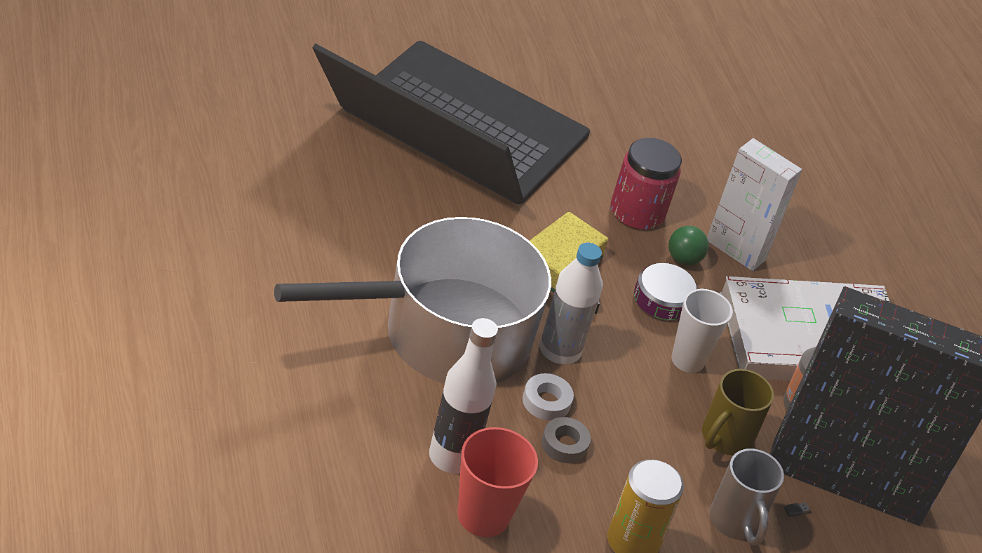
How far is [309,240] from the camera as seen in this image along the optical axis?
234.4 cm

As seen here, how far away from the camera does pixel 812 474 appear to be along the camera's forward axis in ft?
7.139

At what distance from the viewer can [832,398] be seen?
2.082m

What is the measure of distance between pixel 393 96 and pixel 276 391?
461 mm

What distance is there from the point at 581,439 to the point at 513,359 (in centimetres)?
13.9

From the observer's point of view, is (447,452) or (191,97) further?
(191,97)

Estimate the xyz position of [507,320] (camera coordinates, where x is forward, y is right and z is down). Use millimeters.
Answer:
(2297, 22, 59)

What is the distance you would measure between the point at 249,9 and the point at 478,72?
37.5 centimetres

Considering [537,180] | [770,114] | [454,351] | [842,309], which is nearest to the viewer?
[842,309]

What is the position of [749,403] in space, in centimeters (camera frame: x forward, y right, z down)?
(222.1, 33.5, 16.5)

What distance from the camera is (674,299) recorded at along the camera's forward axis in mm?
2337

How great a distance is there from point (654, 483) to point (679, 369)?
33.5 centimetres

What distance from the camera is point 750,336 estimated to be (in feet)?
7.597

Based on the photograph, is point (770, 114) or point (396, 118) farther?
point (770, 114)

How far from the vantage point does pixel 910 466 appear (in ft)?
6.926

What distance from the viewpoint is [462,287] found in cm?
232.6

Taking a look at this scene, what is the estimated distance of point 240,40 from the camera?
2626 millimetres
